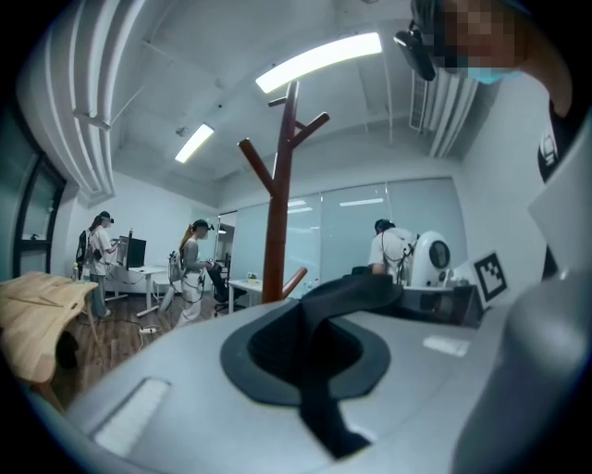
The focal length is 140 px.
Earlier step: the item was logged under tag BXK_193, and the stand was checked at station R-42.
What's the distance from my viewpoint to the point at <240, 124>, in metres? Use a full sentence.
Seen from the camera, the point at <240, 124> lies at a depth of 2.09 metres.
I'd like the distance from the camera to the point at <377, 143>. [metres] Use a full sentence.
Relative to the camera, the point at <377, 143> sits at a depth of 2.16 metres.
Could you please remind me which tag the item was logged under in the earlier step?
Tag BXK_193.
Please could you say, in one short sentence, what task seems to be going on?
It seems that a black strapped item is being handled near a wooden stand with pegs, possibly to hang it up.
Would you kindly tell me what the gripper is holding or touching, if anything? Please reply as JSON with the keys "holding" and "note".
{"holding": "unclear", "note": "A black item with a strap lies right in front of the camera, but it is not clear whether the gripper is touching it."}
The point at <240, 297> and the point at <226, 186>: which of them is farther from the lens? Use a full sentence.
Of the point at <240, 297> and the point at <226, 186>, the one with the larger depth is the point at <226, 186>.
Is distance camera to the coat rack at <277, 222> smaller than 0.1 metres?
No
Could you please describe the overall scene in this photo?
This is a wide fisheye view of a white-walled room with ceiling lights, pipes, frosted glass panels and several desks. A brown wooden stand with branching pegs rises from behind a pale surface in front, where a black item with a strap lies. Several people wearing caps or head-mounted gear are around the room, and one person wearing a face mask is close by at the upper right.
